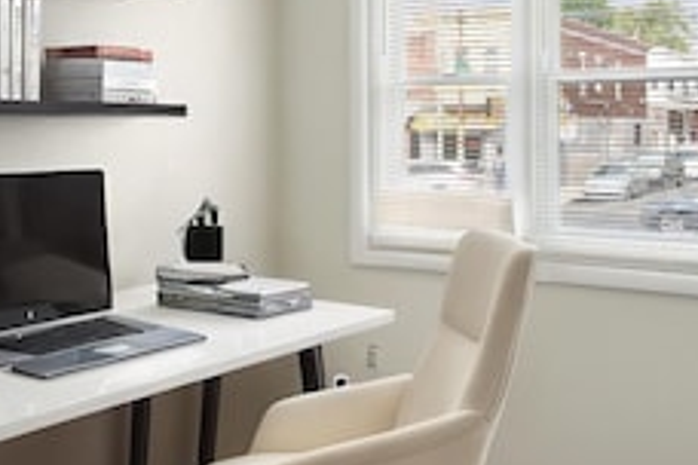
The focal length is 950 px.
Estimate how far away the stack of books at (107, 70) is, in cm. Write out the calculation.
Edge pixels: (42, 73), (157, 73)
Actual size ≈ 31.9 cm
Size in pixels = 157 − 42 = 115 px
Depth = focal length × actual size / size in pixels = 950 × 31.9 / 115 = 263.5 cm
